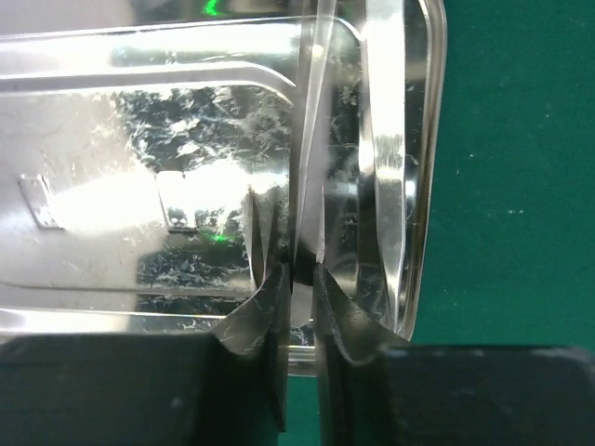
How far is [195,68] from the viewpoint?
11.8 cm

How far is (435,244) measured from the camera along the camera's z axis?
5.47 inches

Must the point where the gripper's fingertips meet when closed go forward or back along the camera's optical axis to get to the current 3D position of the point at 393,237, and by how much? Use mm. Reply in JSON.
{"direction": "back", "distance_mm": 19}

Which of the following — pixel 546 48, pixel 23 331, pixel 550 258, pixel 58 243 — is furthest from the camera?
pixel 23 331

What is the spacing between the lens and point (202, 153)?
132 millimetres

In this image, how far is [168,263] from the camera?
0.515 ft

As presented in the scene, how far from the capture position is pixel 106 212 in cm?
14.8

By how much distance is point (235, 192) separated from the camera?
5.41 inches

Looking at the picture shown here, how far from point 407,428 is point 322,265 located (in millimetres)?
113

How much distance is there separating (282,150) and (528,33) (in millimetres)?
81

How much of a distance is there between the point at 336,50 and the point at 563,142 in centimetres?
7.9

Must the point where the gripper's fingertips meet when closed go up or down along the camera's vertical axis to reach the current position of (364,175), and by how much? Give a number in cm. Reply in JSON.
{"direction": "up", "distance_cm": 3.6}

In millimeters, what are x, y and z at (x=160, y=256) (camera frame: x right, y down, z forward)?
(-62, 12, 156)

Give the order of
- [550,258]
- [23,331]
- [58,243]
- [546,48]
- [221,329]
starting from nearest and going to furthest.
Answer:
[221,329] < [546,48] < [550,258] < [58,243] < [23,331]

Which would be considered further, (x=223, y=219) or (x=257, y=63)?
(x=223, y=219)

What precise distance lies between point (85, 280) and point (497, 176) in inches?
7.00

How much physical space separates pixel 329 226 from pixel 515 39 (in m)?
0.08

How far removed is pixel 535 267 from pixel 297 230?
0.09m

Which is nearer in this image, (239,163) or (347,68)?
(347,68)

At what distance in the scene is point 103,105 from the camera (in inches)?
5.02

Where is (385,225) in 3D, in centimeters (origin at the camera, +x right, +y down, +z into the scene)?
(2.8, -0.1, 13.0)

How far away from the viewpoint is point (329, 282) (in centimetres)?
12.1

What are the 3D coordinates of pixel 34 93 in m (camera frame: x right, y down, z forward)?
(-0.096, -0.048, 0.128)

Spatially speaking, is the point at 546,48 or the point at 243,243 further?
the point at 243,243

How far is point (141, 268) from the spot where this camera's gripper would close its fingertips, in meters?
0.07

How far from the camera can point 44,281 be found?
171 millimetres

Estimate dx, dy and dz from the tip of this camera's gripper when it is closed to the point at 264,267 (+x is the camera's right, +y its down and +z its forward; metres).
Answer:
(-0.015, -0.002, 0.001)
